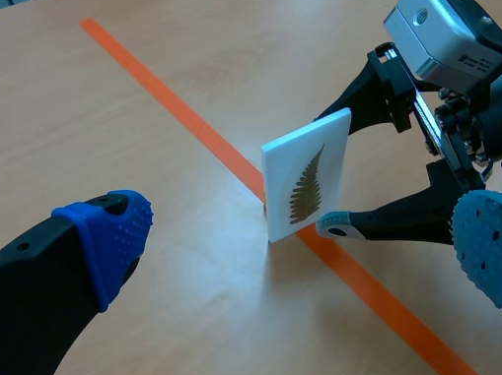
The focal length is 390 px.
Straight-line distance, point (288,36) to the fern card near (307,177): 0.27 m.
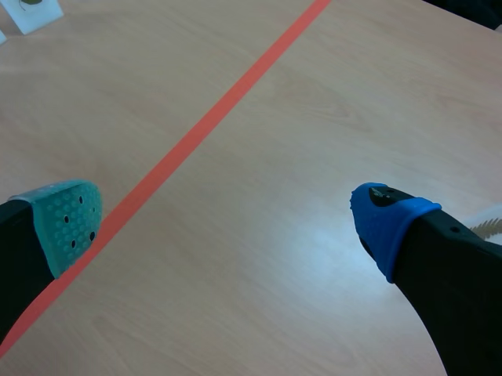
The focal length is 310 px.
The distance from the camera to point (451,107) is 0.40 m.
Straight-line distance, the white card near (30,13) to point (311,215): 0.45 m.
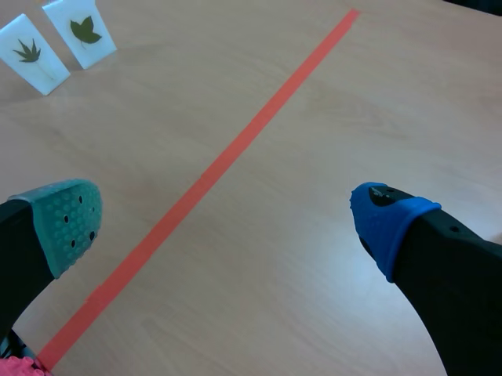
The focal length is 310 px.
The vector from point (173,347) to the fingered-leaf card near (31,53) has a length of 0.42 m.
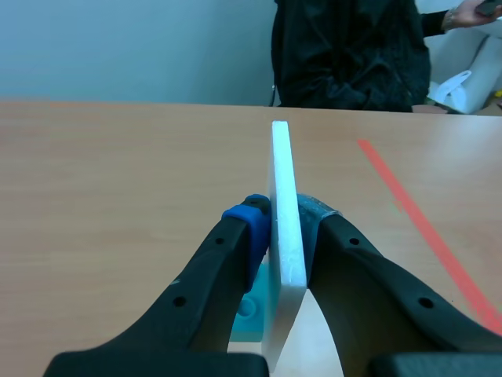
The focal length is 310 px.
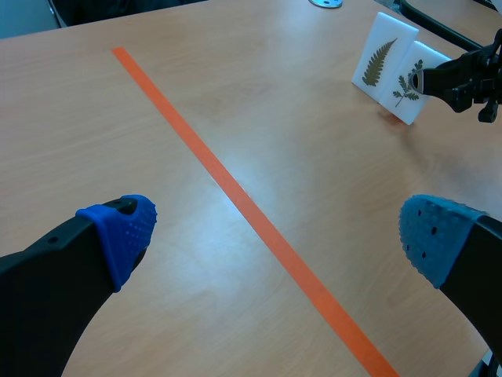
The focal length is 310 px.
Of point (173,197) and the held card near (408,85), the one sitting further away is the held card near (408,85).
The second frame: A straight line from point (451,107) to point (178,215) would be 0.37 m long.
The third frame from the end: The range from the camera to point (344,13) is 0.50 m.
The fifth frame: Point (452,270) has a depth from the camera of 0.09 m.
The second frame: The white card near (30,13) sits 0.40 m from the camera.
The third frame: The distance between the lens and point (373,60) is 0.44 m.
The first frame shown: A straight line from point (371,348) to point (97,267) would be 0.22 m long.
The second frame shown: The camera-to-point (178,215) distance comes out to 0.31 m.
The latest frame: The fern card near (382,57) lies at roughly 0.42 m from the camera.
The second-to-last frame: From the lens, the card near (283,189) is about 0.10 m away.
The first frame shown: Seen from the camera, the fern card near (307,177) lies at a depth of 0.25 m.
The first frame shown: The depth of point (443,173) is 0.20 m.
